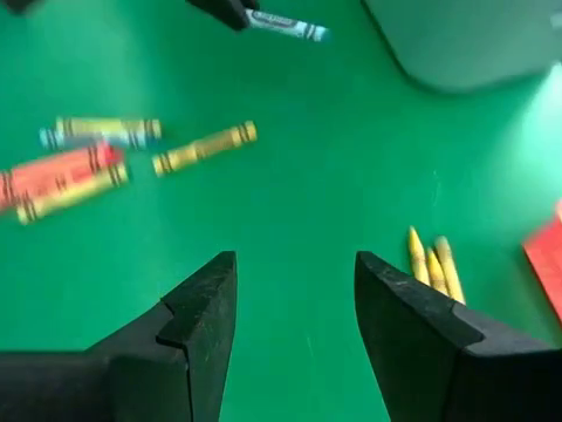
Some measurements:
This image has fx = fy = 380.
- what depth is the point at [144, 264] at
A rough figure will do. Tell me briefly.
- It's 10 inches away.
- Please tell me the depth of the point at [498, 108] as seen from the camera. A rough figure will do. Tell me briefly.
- Approximately 12 inches.
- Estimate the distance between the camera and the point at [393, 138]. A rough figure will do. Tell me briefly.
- 12 inches or so.
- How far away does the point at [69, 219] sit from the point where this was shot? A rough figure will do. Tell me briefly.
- The depth is 10 inches.
